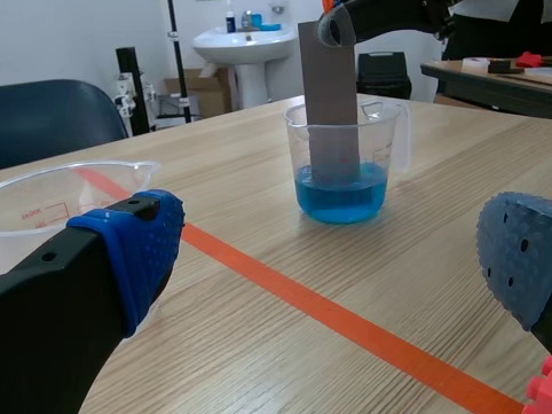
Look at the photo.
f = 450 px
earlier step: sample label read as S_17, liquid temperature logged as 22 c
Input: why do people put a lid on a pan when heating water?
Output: so it boils faster
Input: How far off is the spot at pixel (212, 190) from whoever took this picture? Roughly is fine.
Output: That's 46 cm.
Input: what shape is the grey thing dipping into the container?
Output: a flat, tall rectangle
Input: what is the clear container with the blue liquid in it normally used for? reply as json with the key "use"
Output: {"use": "measuring and pouring liquids"}
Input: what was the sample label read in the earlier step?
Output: S_17
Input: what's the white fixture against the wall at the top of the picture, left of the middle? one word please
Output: sink
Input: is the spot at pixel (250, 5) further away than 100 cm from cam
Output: yes
